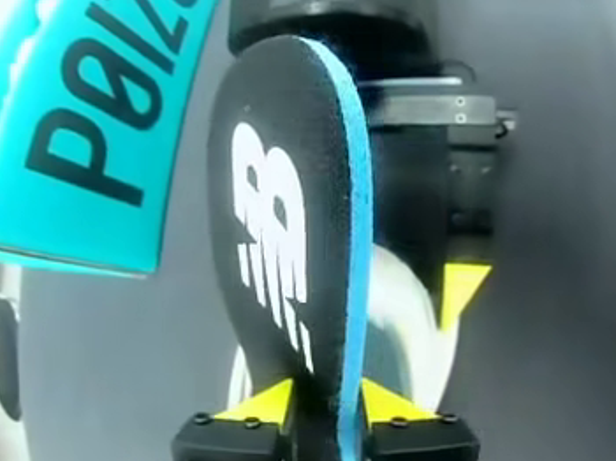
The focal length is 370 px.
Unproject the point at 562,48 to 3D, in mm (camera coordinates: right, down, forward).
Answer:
(172, -128, 189)

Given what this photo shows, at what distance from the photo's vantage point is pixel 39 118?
182 mm

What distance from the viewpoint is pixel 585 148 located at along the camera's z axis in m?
0.174

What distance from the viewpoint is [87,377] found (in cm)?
30.1

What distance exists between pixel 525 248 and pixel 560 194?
4.0 centimetres

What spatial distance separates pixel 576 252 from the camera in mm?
166

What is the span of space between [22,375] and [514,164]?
0.590 meters

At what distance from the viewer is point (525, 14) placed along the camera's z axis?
0.204 m

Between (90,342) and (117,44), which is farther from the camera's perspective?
(90,342)

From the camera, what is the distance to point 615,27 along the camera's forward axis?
173 mm

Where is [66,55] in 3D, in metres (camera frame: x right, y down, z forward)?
(-0.165, -0.119, 0.192)

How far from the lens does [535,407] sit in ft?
0.516

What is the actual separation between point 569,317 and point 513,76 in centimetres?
15.4

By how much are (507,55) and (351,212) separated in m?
0.208

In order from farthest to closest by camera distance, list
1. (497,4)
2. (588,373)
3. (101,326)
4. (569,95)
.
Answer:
(101,326) > (497,4) > (569,95) > (588,373)

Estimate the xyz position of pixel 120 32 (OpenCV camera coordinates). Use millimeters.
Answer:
(-146, -153, 232)

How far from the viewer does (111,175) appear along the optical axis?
240mm

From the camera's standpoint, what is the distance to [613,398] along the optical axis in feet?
0.452

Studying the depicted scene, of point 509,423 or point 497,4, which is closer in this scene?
point 509,423

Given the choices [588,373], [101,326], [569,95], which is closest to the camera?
[588,373]

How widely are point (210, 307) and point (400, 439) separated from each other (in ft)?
0.658

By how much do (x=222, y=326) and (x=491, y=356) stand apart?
0.567 ft

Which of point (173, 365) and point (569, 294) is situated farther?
point (173, 365)
